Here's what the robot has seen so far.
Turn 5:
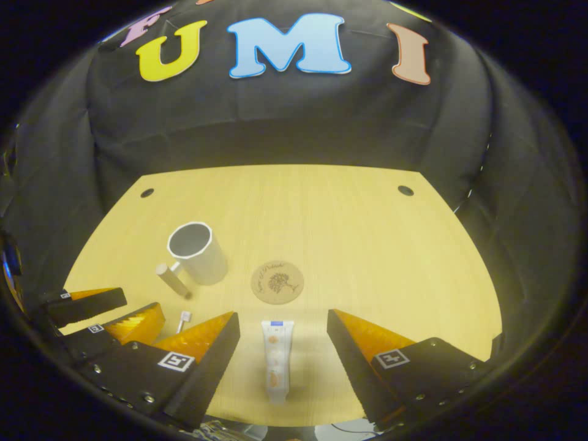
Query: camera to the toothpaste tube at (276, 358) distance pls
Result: 216mm
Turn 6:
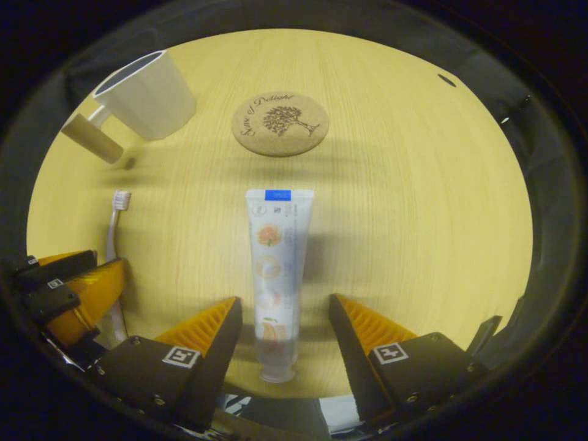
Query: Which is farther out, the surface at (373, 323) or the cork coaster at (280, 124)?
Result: The cork coaster at (280, 124)
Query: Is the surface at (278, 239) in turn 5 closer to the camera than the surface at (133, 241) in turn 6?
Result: No
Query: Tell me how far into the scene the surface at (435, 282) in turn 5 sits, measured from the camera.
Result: 301mm
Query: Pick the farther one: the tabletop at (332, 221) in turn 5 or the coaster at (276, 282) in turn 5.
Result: The tabletop
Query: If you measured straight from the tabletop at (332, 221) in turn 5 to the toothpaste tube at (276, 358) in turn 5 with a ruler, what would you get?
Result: 343mm
